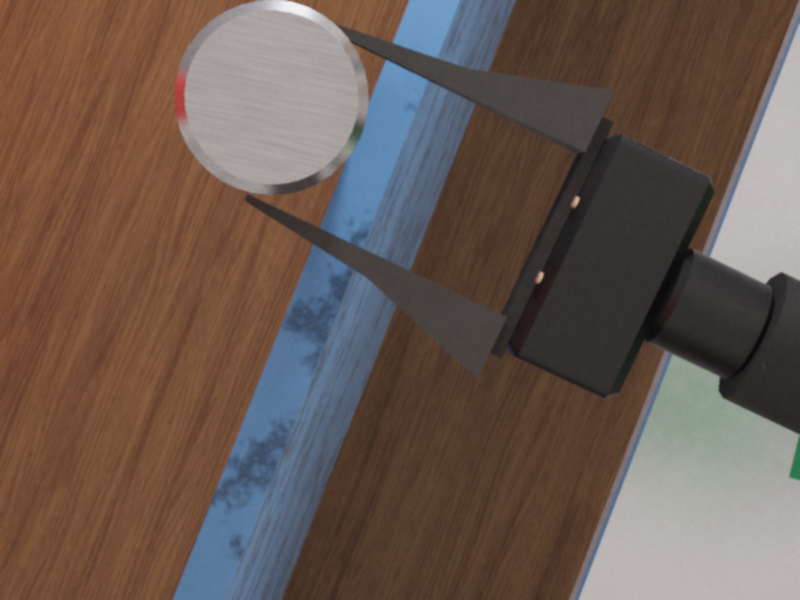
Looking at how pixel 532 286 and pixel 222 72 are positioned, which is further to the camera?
pixel 532 286

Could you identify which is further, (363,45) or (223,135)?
(363,45)

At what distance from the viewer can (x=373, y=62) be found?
1828mm

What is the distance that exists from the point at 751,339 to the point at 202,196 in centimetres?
107.3

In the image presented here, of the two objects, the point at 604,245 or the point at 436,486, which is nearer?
the point at 604,245

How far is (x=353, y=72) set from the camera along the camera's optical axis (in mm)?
753

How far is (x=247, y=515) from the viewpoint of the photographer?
0.833m

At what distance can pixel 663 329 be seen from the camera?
31.77 inches

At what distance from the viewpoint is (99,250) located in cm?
181.8

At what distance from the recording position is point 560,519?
70.99 inches

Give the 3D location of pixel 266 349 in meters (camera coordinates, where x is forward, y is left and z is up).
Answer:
(1.813, 0.122, -0.045)

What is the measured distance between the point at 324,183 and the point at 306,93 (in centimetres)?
107.0

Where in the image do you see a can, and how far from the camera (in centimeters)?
(271, 97), 75.1 centimeters

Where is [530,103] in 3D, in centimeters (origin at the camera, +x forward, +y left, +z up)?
(80.5, -5.3, 8.0)

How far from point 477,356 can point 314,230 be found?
84 mm

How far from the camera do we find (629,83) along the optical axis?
1827mm

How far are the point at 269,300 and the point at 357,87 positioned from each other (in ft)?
3.510

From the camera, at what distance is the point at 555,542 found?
180.2 centimetres
